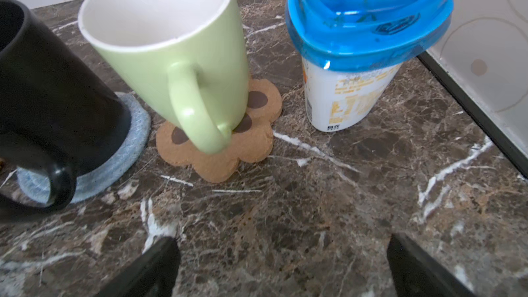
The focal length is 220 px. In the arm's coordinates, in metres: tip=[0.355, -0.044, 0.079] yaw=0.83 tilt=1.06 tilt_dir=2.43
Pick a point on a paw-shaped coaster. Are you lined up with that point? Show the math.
Paw-shaped coaster: at (250, 148)
Where the gripper would land, going straight down: (287, 259)
Error right in the picture ≈ -0.030 m
Error up in the picture ≈ 0.076 m
Picture right, in the arm's axes = (cos(yaw), sin(yaw)) = (cos(0.83), sin(0.83)) = (0.675, 0.738)
Picture up, in the arm's axes = (-sin(yaw), cos(yaw)) = (-0.738, 0.675)
Move = error right × picture right + error up × picture up = -0.030 × (0.675, 0.738) + 0.076 × (-0.738, 0.675) = (-0.076, 0.029) m
Goal = tip + move = (0.355, -0.044) + (-0.076, 0.029) = (0.279, -0.015) m
Distance to move = √((-0.076)² + 0.029²) = 0.081 m
Lined up (within 0.02 m)? 0.081 ≥ 0.02, so no
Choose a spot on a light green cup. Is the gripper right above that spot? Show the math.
Light green cup: at (160, 23)
Where the gripper would land, going straight down: (287, 259)
Error right in the picture ≈ -0.085 m
Error up in the picture ≈ 0.130 m
Picture right, in the arm's axes = (cos(yaw), sin(yaw)) = (cos(0.83), sin(0.83)) = (0.675, 0.738)
Picture up, in the arm's axes = (-sin(yaw), cos(yaw)) = (-0.738, 0.675)
Move = error right × picture right + error up × picture up = -0.085 × (0.675, 0.738) + 0.130 × (-0.738, 0.675) = (-0.153, 0.025) m
Goal = tip + move = (0.355, -0.044) + (-0.153, 0.025) = (0.202, -0.019) m
Distance to move = √((-0.153)² + 0.025²) = 0.155 m
Lined up (within 0.02 m)? 0.155 ≥ 0.02, so no
